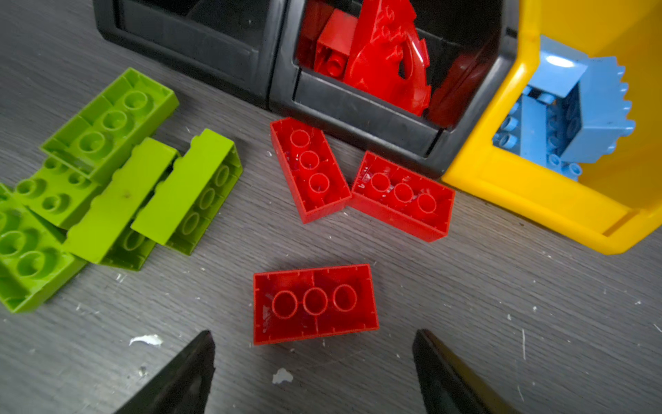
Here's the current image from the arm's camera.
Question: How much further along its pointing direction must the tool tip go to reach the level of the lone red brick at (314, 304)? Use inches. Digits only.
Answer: 1.2

